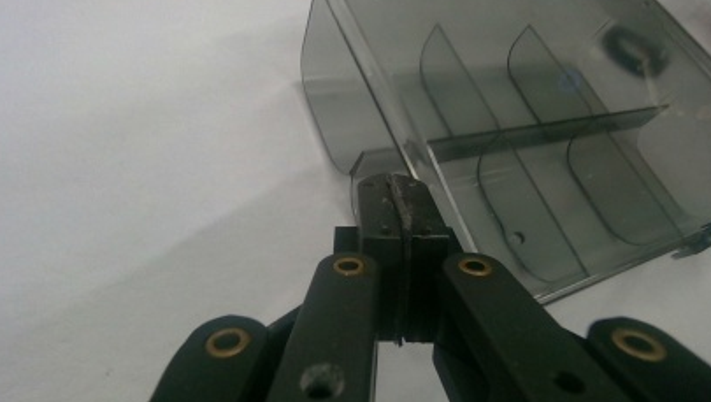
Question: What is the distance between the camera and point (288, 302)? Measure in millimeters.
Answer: 122

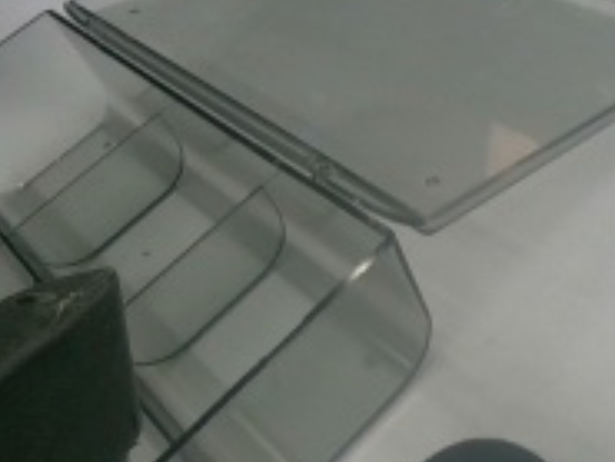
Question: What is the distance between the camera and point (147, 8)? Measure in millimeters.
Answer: 345

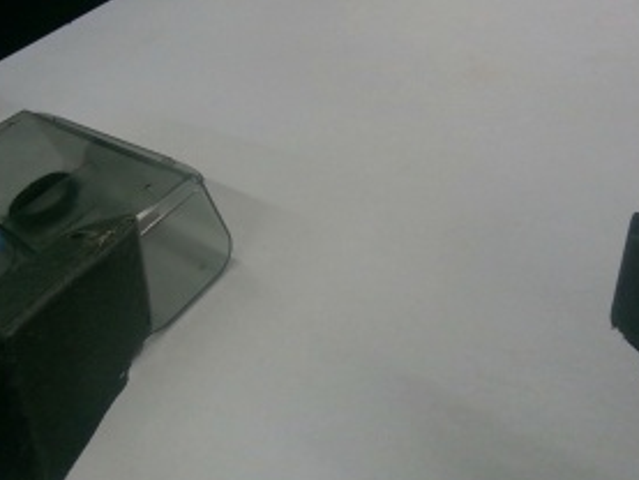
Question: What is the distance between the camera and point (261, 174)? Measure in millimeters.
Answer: 286

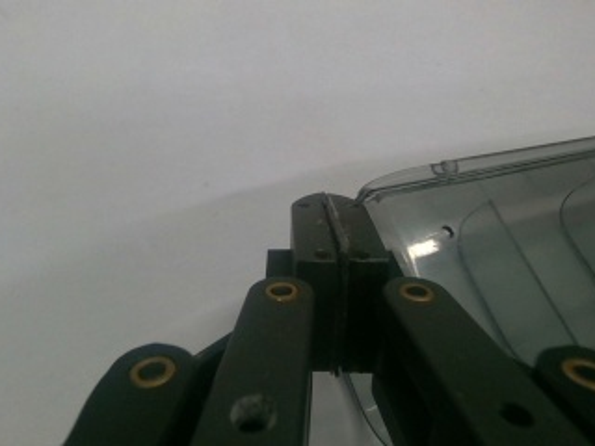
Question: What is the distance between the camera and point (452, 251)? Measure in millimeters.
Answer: 165

